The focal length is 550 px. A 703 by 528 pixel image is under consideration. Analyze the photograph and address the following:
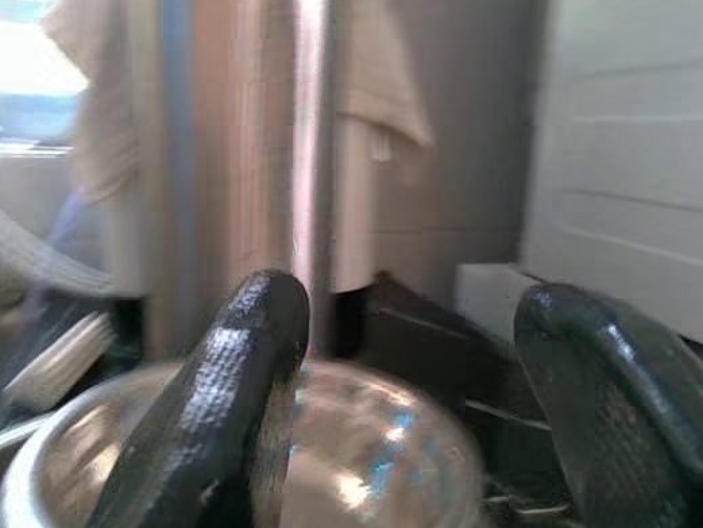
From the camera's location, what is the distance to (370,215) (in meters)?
0.452

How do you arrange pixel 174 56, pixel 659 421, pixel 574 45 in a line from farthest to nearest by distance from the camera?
pixel 574 45
pixel 174 56
pixel 659 421

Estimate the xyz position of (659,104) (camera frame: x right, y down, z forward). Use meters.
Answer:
(0.196, -0.102, 0.347)

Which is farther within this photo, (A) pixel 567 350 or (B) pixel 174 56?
(B) pixel 174 56

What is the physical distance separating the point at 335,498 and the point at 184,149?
182mm

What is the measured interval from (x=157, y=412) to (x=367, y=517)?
15.0cm

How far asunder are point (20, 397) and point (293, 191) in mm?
184

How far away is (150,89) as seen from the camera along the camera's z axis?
0.863ft

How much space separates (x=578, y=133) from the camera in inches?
15.95

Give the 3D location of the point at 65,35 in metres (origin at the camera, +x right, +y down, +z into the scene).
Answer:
(-0.179, -0.142, 0.328)

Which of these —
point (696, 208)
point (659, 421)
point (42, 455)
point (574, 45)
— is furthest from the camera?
point (574, 45)

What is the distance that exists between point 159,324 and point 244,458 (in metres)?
0.250

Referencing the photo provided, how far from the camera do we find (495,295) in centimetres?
48.5

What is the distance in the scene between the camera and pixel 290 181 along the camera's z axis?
0.297 metres

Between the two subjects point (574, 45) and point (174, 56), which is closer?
point (174, 56)

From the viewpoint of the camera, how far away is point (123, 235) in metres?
0.370

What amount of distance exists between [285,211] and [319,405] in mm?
120

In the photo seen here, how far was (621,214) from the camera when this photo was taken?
0.375 meters

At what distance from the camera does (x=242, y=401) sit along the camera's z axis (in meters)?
0.060

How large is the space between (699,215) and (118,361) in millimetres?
363

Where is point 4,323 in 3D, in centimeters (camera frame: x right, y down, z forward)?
(-25.5, 4.4, 38.1)

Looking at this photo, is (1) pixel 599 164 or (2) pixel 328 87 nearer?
(2) pixel 328 87

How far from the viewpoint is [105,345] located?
1.096ft
